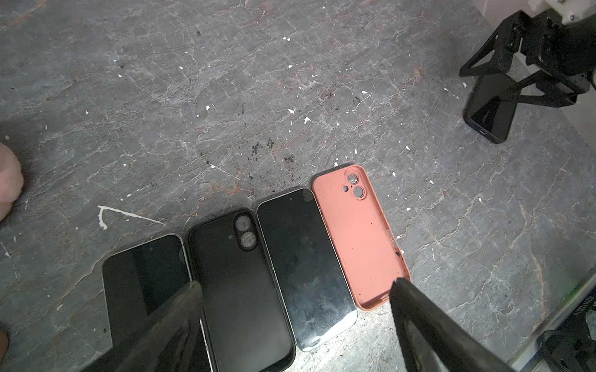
Q: Please work out how wide the black phone @ column 311, row 279 is. Answer in a sentence.
A: It measures about 3 in.
Q: Which sits further from the lens, the dark phone case @ column 245, row 313 or the reddish-brown case @ column 367, row 248? Tell me briefly.
A: Farther: the reddish-brown case
